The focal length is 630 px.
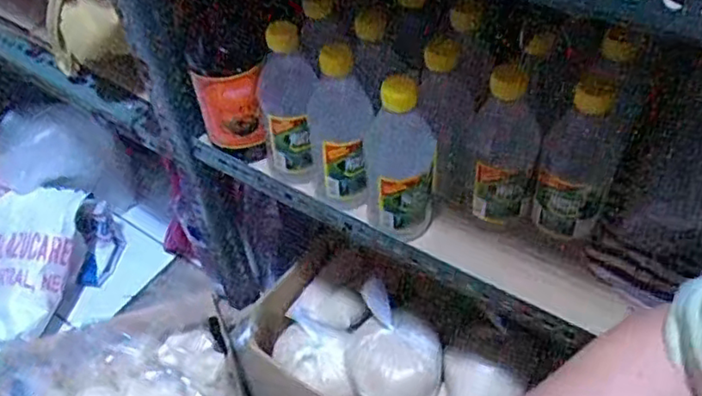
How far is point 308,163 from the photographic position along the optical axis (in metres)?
0.667

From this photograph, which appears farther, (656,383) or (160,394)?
(160,394)

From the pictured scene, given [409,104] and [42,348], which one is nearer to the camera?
[409,104]

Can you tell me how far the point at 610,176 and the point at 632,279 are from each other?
0.109 metres

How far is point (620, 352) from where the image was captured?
35.4 cm

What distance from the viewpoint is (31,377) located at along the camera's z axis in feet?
2.462

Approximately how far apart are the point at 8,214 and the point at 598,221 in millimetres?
908

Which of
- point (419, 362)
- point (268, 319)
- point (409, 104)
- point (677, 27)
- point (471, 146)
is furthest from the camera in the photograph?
point (268, 319)

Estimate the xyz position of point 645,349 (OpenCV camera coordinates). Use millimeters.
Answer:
(161, 83, 349)

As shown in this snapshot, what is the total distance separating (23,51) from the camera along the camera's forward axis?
2.914 feet

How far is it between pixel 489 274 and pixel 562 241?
76 millimetres

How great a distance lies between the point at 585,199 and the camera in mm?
556

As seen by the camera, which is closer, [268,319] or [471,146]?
[471,146]

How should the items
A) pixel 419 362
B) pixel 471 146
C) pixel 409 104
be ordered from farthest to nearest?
pixel 419 362 > pixel 471 146 > pixel 409 104

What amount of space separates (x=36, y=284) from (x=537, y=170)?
787 millimetres

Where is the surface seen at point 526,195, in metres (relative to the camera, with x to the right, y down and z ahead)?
(0.159, -0.002, 0.575)

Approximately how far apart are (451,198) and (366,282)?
0.657ft

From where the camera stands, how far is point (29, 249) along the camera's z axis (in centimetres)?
98.8

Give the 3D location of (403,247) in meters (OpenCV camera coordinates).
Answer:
(0.050, 0.047, 0.602)

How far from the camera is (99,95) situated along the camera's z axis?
2.752 feet

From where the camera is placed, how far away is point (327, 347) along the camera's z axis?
0.817m

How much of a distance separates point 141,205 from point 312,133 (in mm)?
661

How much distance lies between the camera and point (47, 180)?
103.4cm
